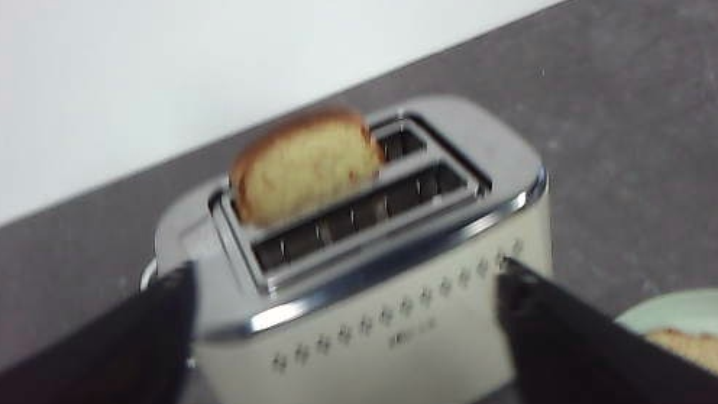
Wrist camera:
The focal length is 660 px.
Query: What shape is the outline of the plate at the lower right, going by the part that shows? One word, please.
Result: Round
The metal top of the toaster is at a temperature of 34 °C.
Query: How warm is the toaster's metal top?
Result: The toaster's metal top is at 34 °C.
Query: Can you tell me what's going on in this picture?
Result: A cream and silver toaster with a slice of bread sticking out of its back slot stands on a dark grey surface, with part of a pale green plate at the lower right and dark gripper fingers in the foreground.
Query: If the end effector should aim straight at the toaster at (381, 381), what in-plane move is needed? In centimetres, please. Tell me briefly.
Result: Go 2.1 cm to the right and 21.2 cm down.
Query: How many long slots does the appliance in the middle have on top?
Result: Two slots
